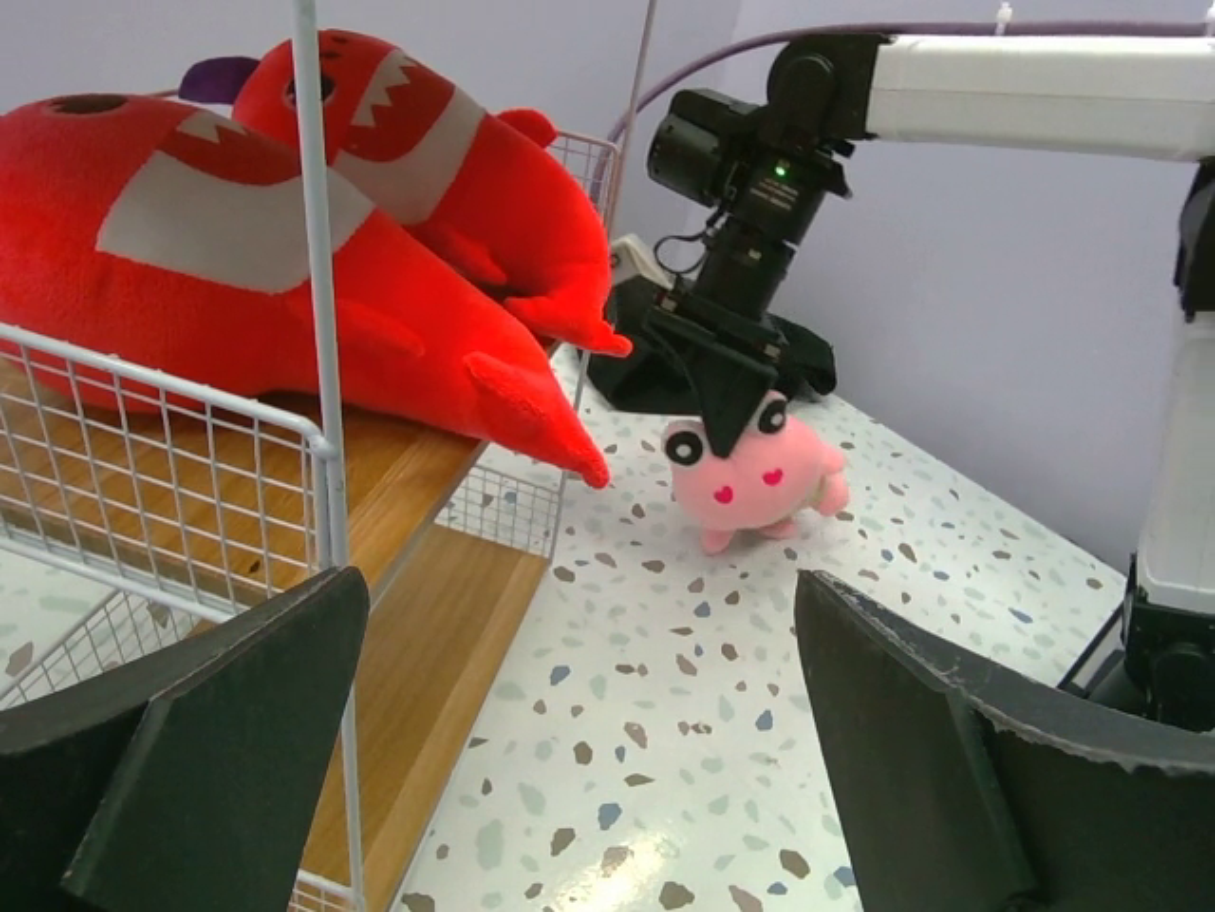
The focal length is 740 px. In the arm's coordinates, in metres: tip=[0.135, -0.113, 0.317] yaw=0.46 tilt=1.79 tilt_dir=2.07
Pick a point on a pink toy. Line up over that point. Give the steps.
Pink toy: at (779, 474)
Where the gripper would land: below the image
Gap right in the image ≈ 0.178 m
Gap up in the image ≈ 0.357 m
Image right, in the arm's axes = (cos(yaw), sin(yaw)) = (cos(0.46), sin(0.46)) = (0.896, 0.444)
Image up, in the arm's axes = (-sin(yaw), cos(yaw)) = (-0.444, 0.896)
Move = gap right × image right + gap up × image up = 0.178 × (0.896, 0.444) + 0.357 × (-0.444, 0.896) = (0.001, 0.399) m
Goal = tip + move = (0.135, -0.113) + (0.001, 0.399) = (0.136, 0.286) m
Length of the move = √(0.001² + 0.399²) = 0.399 m
Already lined up (within 0.02 m)? 0.399 ≥ 0.02, so no
